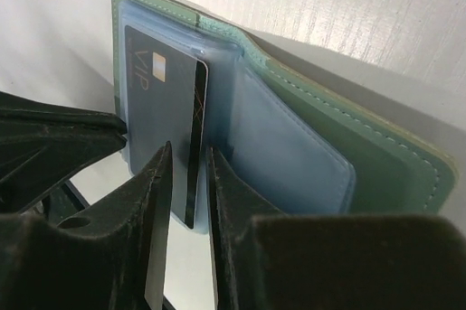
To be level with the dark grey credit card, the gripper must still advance 2.2 centimeters.
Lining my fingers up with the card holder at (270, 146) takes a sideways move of 2.9 centimeters to the right.
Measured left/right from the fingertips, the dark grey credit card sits 0.9 centimeters to the left.
